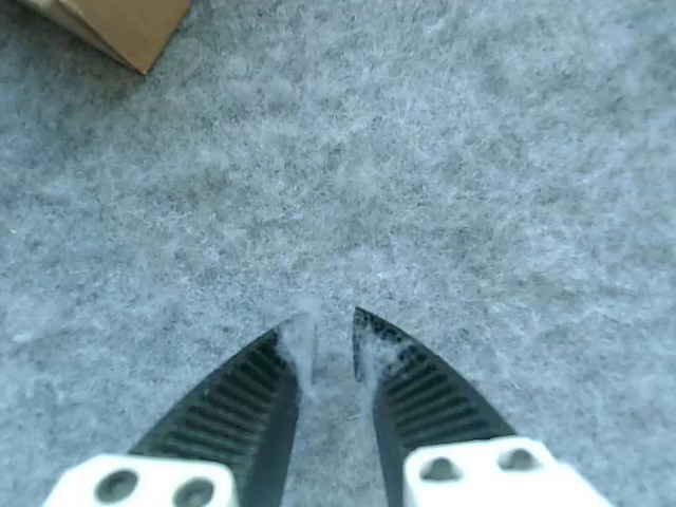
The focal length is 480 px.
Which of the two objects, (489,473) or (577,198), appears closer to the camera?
(489,473)

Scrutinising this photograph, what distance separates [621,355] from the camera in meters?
0.12

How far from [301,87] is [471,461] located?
10.6 centimetres

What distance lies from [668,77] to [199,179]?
0.13 meters

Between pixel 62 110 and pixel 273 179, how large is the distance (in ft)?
0.23

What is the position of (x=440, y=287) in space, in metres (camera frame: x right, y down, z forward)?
(0.028, 0.010, 0.130)

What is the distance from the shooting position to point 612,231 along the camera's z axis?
0.414 feet

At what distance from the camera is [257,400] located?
3.83 inches

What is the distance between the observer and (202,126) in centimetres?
14.0

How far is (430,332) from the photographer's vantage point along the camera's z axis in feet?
0.42

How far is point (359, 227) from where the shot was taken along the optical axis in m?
0.13

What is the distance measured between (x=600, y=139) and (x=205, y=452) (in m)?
0.12

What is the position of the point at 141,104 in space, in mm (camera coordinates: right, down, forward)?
(-59, -44, 143)

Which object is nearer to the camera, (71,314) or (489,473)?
(489,473)

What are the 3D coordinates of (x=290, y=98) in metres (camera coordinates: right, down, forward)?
(-0.013, -0.044, 0.138)

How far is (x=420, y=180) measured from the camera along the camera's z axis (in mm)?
132

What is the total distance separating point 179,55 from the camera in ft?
0.47

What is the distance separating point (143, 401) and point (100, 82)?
9.6 cm

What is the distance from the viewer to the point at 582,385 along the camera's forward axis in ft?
0.41

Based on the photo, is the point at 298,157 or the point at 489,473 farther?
the point at 298,157

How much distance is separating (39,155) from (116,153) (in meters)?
0.03
